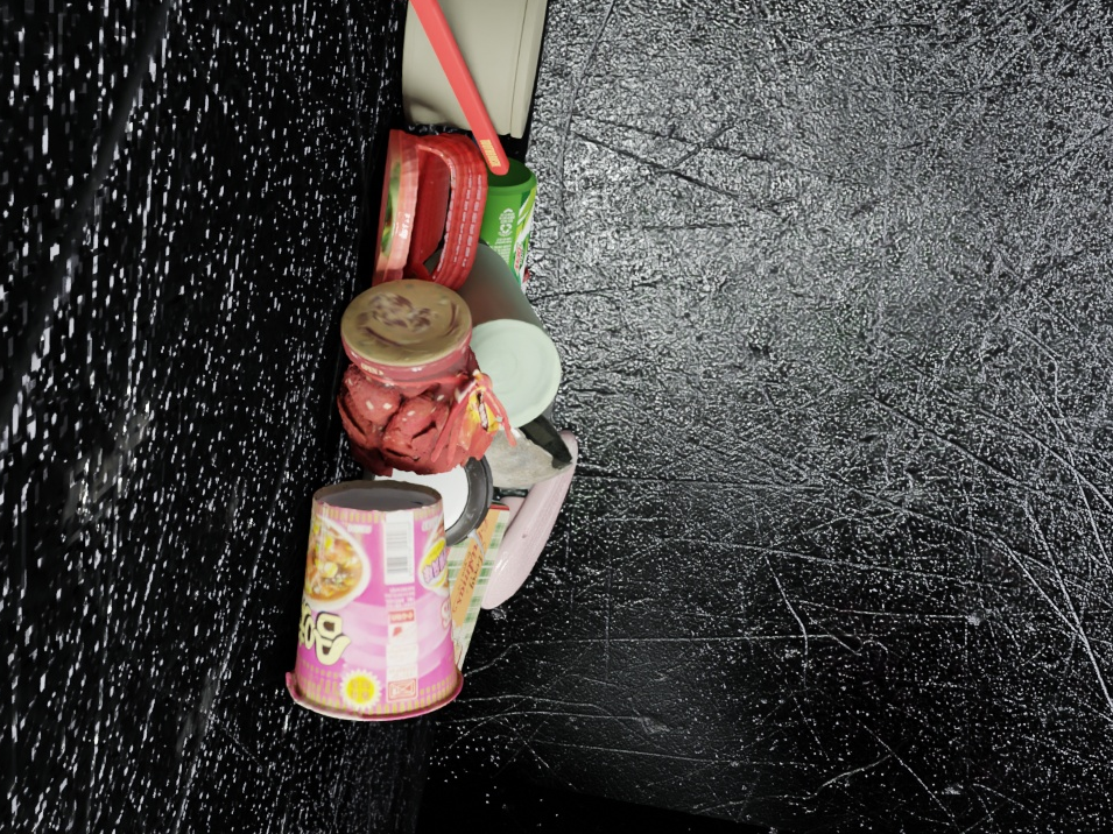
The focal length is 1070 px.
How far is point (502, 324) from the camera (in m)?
0.722
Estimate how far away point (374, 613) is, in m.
0.535
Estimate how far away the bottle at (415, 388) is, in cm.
60.1
